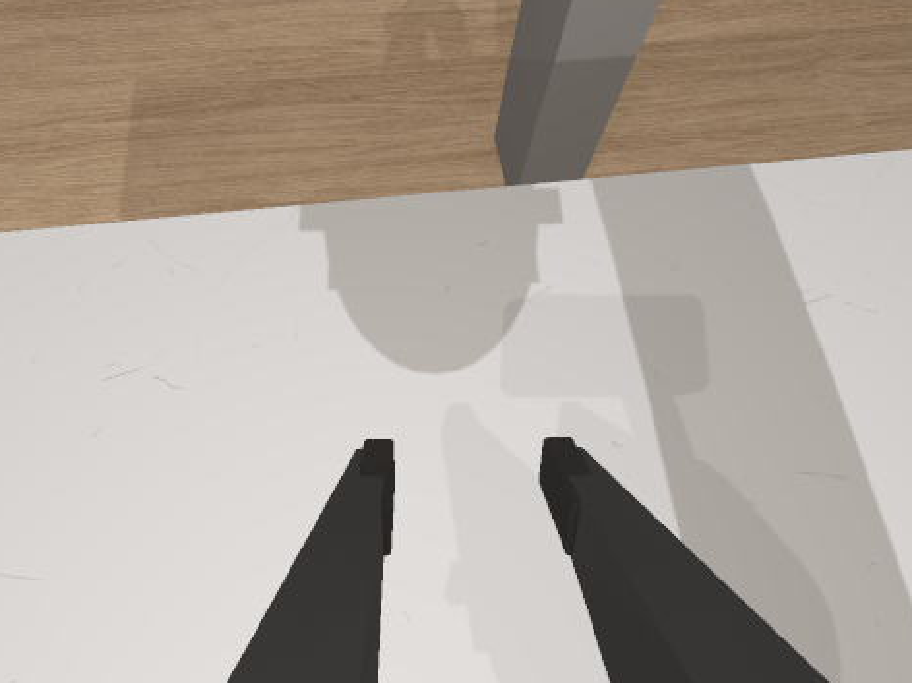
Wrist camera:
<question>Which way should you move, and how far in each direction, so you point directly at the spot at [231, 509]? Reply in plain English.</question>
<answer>Move the gripper 6.4 centimeters to the left and 4.3 centimeters down.</answer>
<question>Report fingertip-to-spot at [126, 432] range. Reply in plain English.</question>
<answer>11.7 centimeters from the fingertips.</answer>
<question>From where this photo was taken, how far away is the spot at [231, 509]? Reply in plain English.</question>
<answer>It's about 15.3 centimeters away.</answer>
